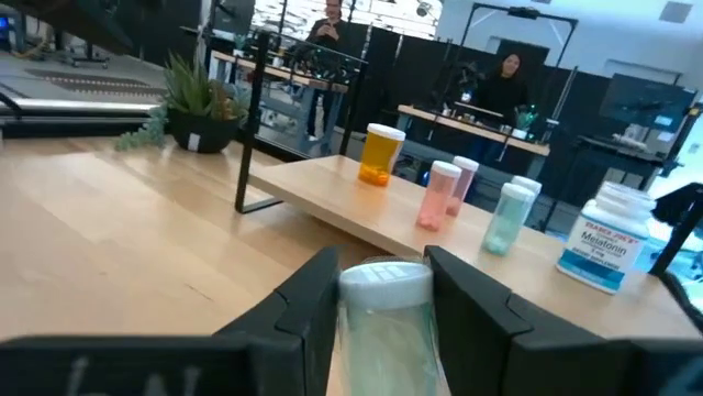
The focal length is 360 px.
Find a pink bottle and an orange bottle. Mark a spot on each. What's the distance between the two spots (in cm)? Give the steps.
Pink bottle: pixel (441, 195), depth ≈ 33.6 cm
Orange bottle: pixel (380, 153), depth ≈ 43.0 cm
Difference across the image ≈ 7.0 cm
Depth difference = 43.0 - 33.6 = 9.4 cm
Distance = √(difference across the image² + depth difference²) = √(7.0² + 9.4²) = 11.7 cm
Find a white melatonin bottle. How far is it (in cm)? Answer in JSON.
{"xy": [604, 238], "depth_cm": 30.2}
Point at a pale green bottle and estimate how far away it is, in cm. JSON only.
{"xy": [383, 319], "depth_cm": 9.3}
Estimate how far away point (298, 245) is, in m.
0.332
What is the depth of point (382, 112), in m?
4.268
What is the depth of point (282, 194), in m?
0.348
